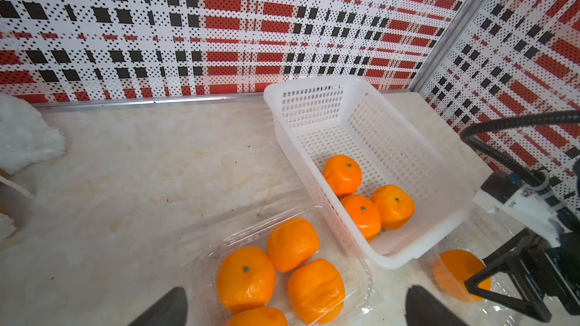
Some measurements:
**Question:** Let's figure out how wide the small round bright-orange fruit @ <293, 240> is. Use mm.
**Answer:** Something like 69 millimeters.

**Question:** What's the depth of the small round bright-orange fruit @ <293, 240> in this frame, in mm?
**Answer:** Approximately 297 millimeters.

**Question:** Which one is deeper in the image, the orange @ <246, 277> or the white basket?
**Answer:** Probably the white basket.

